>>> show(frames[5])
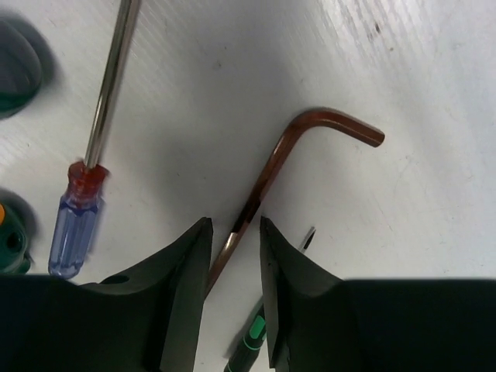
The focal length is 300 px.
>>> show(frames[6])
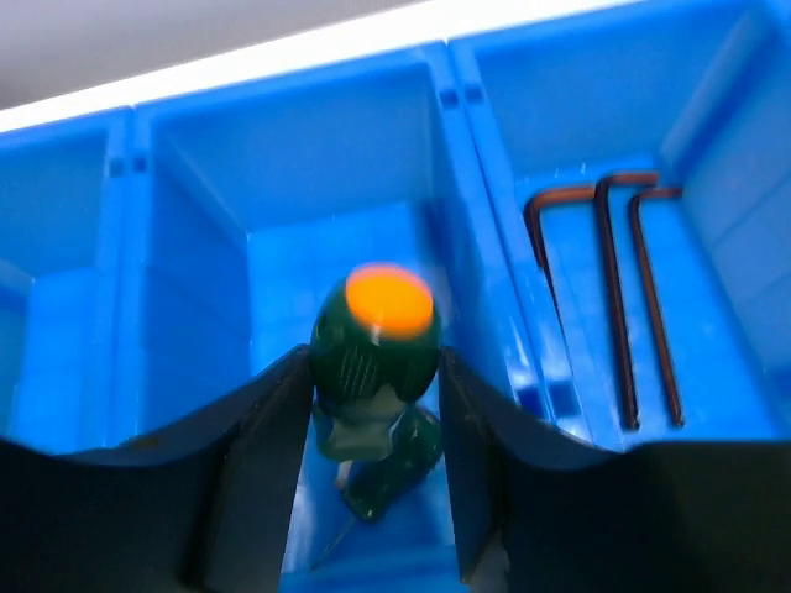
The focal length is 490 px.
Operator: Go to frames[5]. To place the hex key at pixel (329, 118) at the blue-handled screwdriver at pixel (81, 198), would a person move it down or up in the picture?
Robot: Down
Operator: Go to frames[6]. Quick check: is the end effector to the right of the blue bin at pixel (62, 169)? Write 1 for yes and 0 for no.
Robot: 1
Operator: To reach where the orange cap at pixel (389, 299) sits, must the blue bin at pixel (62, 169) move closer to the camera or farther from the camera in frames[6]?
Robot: Closer
